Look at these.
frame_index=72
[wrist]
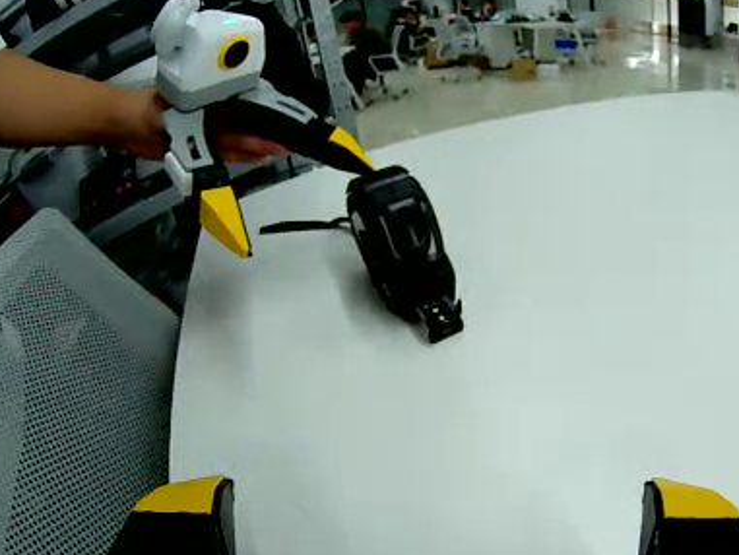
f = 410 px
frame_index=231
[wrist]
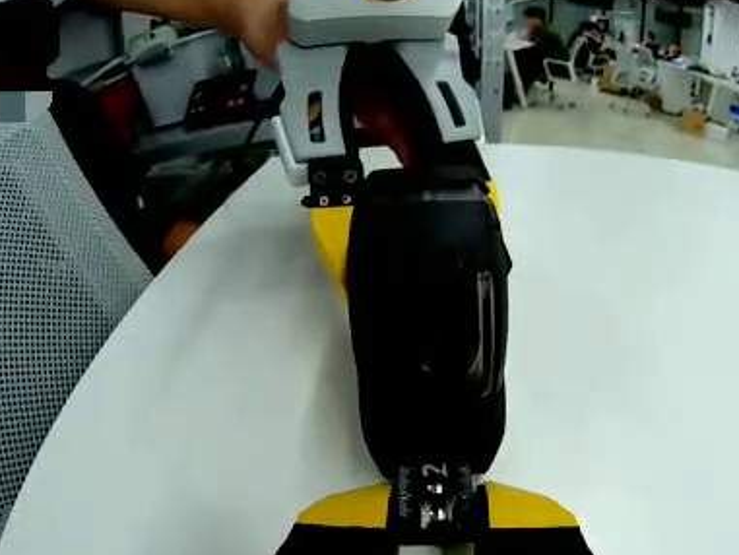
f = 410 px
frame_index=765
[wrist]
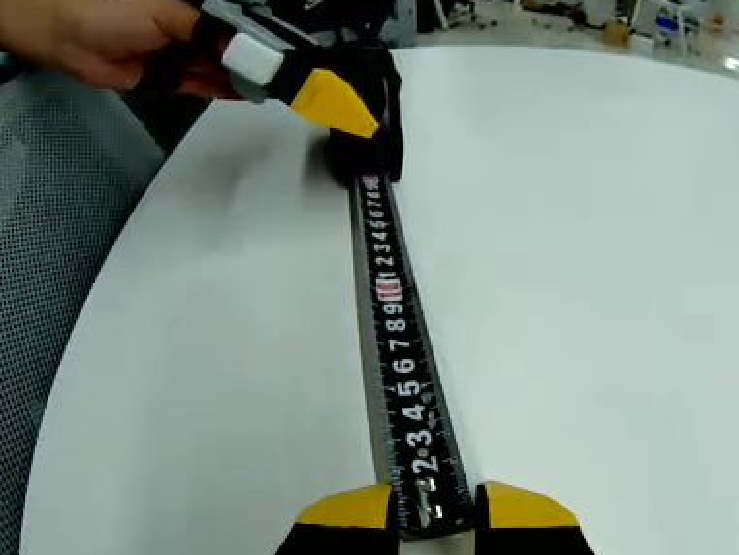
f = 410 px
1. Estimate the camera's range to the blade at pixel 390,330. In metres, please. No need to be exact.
0.16m.
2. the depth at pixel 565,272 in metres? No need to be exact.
0.19m.
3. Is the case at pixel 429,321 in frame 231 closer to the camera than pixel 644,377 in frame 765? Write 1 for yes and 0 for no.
1
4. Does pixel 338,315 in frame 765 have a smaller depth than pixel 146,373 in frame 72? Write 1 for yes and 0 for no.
1
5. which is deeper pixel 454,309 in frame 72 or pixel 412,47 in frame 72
Pixel 412,47 in frame 72.
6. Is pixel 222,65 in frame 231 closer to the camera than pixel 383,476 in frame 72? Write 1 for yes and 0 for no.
0
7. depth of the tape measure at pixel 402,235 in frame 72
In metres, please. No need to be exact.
0.26m.
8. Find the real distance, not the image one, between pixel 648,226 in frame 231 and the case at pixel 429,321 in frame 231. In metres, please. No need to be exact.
0.26m.
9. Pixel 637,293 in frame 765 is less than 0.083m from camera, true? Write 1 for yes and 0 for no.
0
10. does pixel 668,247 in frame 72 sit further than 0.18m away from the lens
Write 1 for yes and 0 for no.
1
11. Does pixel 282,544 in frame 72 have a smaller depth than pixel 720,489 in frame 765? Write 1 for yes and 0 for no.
0
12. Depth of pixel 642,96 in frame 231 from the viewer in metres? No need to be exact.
3.51m.
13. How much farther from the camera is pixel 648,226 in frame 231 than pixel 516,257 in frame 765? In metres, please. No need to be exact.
0.06m.
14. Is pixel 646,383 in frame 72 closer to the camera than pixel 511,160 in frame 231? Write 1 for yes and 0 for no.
1
